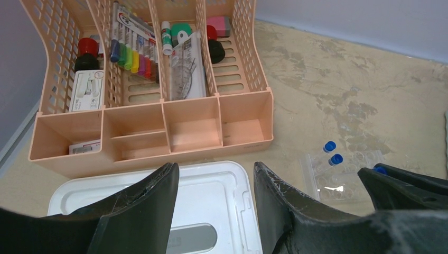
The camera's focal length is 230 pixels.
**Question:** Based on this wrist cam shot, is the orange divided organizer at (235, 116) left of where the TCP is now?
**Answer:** No

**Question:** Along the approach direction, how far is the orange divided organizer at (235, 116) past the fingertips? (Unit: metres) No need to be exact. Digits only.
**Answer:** 0.20

